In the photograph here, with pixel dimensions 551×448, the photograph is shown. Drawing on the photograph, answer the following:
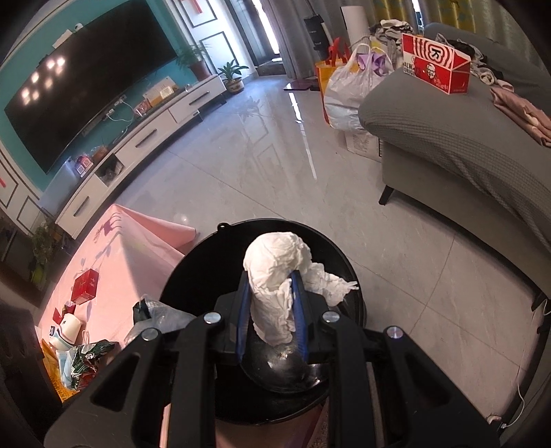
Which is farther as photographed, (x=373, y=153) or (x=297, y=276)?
(x=373, y=153)

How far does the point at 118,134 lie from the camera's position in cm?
146.8

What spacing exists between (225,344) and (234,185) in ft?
3.29

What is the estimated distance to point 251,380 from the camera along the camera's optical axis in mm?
280

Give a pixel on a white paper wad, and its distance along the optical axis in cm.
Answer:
(275, 275), 11.1 cm

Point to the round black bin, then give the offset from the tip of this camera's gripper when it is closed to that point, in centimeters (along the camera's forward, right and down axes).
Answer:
(351,275), offset (4.6, 6.7, 0.9)

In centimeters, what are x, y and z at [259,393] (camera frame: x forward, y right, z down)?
(25.0, -2.2, 26.2)

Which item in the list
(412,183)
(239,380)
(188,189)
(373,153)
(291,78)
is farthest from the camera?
(291,78)

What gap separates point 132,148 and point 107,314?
5.716 ft

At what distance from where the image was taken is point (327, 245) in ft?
0.67

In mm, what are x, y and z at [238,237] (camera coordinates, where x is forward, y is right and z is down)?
(265, -44, 17)

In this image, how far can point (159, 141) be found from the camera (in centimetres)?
161.9

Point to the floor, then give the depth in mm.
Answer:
(261, 172), 1021 mm

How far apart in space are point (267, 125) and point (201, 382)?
4.731 feet

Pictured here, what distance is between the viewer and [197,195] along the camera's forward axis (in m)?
1.08

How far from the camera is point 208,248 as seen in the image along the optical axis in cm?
26.3

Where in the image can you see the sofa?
(447, 137)

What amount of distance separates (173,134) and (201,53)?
984 mm

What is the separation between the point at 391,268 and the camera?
1.852 ft

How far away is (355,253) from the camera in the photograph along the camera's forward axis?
25.01 inches

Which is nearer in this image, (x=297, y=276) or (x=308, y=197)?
(x=297, y=276)
